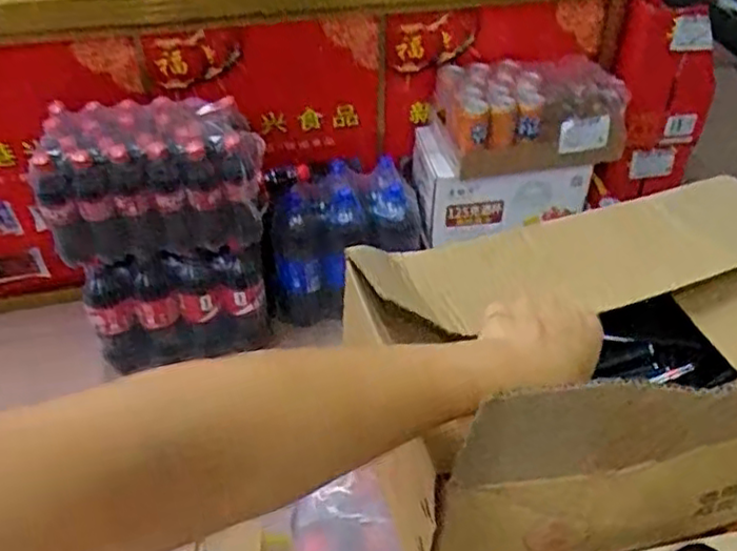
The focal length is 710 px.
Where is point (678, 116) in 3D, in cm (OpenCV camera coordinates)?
(62.5, -32.2, 142.6)

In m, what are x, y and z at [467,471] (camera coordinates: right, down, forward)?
(0.052, 0.103, 0.370)

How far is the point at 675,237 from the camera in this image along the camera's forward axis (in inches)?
21.99

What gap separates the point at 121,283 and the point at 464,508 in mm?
1028

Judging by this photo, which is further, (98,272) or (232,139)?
(98,272)

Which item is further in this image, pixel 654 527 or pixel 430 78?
pixel 430 78

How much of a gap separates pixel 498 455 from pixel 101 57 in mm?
1095

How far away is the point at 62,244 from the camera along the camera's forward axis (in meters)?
1.18

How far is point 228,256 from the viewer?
1301mm

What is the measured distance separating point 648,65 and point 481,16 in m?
0.35

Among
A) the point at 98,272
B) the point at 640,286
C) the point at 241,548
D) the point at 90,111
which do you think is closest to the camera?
the point at 640,286

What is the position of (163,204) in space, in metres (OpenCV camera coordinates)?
(-0.324, -0.112, 1.119)

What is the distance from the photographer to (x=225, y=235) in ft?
4.10

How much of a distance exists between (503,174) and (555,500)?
1.01m

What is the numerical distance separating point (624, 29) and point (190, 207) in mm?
872

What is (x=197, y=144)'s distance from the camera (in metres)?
1.11

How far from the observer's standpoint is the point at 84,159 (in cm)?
108.1

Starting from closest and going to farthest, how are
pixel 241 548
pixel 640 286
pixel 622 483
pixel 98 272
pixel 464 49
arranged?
pixel 622 483 < pixel 640 286 < pixel 241 548 < pixel 98 272 < pixel 464 49

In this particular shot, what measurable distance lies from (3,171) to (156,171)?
352 millimetres

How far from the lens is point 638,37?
1.35m

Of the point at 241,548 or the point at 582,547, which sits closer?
the point at 582,547

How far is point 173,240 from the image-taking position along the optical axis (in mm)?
1204

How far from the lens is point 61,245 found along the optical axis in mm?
1183
